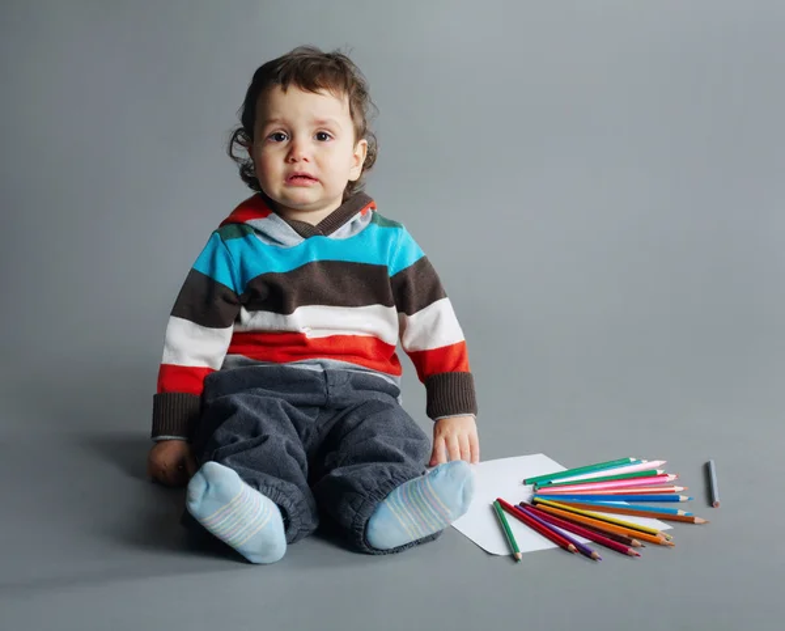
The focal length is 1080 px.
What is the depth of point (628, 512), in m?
1.553
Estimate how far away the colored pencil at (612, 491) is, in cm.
162.6
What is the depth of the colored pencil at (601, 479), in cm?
167.3
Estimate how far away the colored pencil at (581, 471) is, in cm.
169.2
